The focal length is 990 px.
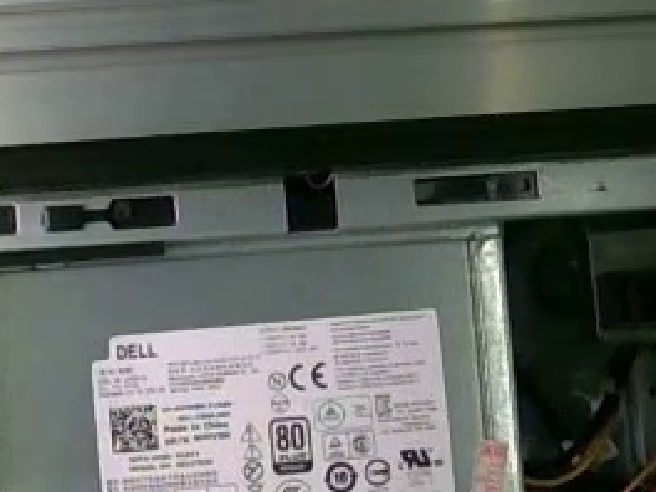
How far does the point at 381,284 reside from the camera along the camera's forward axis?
223 mm

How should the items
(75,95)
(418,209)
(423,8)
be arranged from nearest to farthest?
(418,209)
(75,95)
(423,8)

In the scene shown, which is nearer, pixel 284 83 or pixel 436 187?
pixel 436 187

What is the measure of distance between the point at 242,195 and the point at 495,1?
0.759ft

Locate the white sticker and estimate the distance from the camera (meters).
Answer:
[277, 416], 0.216 meters

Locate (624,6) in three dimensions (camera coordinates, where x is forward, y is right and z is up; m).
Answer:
(0.418, 0.115, 0.094)

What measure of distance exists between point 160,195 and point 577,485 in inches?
8.66

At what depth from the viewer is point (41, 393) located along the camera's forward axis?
20.6 centimetres

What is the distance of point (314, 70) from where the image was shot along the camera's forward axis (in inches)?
15.39

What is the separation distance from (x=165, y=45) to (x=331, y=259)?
0.623ft

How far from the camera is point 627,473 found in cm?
36.6

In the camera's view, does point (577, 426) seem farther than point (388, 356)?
Yes

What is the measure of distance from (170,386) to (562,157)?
0.098 meters

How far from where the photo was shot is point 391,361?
8.73 inches

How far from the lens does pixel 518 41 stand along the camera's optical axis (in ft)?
1.339

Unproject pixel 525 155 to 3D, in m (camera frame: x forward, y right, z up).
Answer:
(0.222, 0.041, 0.019)

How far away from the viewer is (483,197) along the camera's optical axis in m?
0.221

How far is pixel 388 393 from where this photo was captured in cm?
22.1
